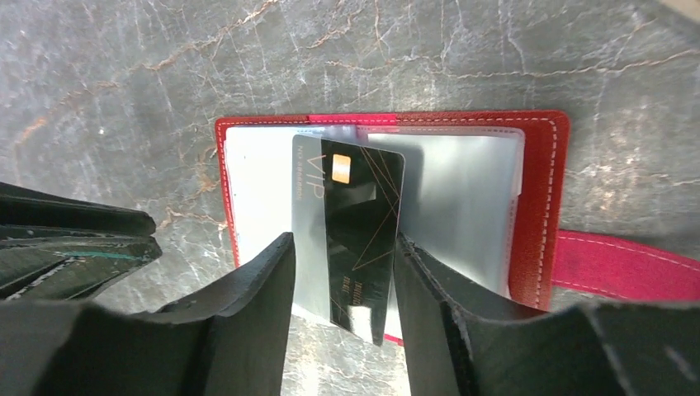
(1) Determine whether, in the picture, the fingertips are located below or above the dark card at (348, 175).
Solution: below
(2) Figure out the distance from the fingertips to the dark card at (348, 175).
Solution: 2.7 centimeters
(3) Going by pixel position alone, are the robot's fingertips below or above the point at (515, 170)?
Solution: below
